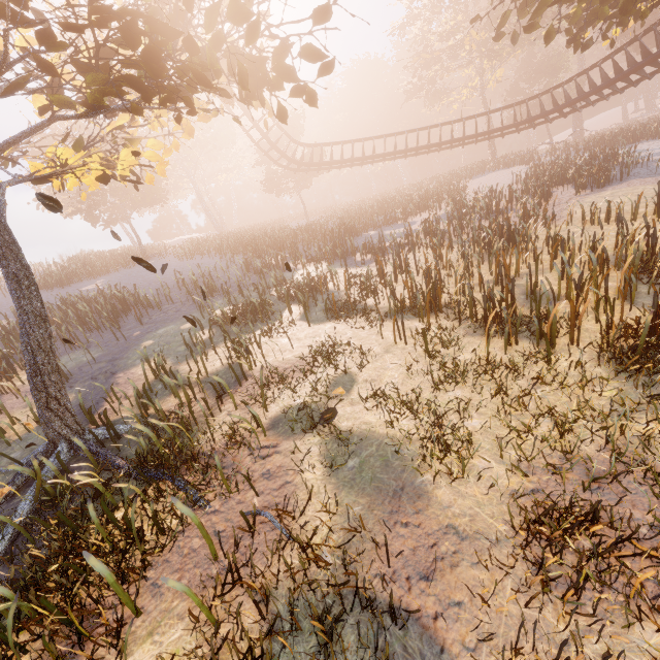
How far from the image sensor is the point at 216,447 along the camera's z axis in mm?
6605

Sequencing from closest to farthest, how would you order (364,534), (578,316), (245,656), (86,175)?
(245,656), (364,534), (578,316), (86,175)

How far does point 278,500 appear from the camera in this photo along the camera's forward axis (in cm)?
511

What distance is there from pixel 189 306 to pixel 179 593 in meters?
12.8

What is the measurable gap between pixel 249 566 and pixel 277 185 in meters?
38.6

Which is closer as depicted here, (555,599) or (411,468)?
(555,599)

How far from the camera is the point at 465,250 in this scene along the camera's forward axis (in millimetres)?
11750

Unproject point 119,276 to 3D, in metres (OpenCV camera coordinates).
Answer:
(-16.92, -4.26, 26.47)

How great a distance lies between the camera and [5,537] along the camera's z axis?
5.30 metres

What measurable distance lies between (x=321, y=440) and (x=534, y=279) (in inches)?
334

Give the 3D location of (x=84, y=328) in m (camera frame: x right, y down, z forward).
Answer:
(-11.42, -0.07, 15.32)

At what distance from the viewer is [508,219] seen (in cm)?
1312

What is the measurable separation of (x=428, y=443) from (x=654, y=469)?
272 centimetres

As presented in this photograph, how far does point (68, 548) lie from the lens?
189 inches

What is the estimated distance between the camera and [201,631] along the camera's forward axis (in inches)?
147

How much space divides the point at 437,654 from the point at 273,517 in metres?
2.45

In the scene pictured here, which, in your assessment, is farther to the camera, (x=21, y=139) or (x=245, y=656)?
(x=21, y=139)

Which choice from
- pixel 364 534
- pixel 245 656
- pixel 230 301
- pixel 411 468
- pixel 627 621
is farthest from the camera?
pixel 230 301

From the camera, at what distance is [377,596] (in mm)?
3625

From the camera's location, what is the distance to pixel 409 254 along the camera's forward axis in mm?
15797

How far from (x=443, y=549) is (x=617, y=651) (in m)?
1.55

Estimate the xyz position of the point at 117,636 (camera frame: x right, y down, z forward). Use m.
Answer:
(-2.46, 3.54, 3.81)

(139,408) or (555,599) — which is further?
(139,408)
